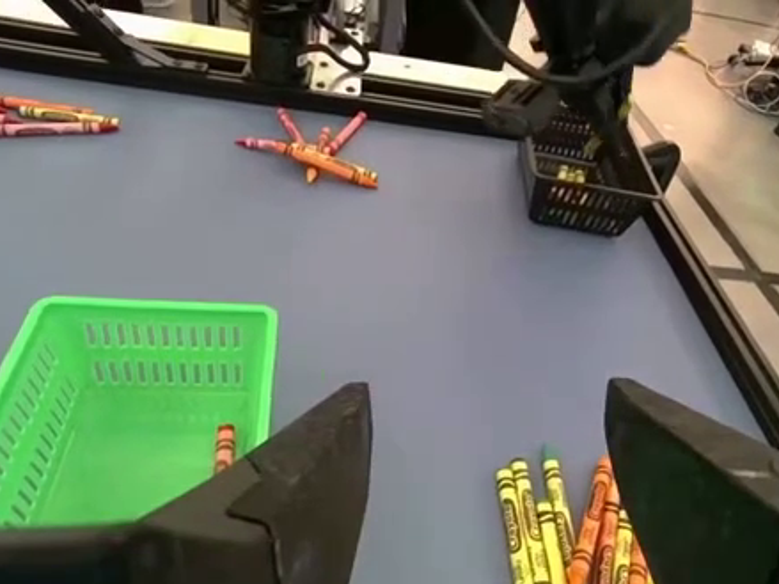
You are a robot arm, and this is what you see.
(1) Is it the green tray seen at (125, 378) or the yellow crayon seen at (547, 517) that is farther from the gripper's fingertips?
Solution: green tray
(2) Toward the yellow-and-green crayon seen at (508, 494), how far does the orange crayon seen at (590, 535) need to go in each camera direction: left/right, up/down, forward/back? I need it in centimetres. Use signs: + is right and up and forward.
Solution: [-3.9, 1.7, 1.4]
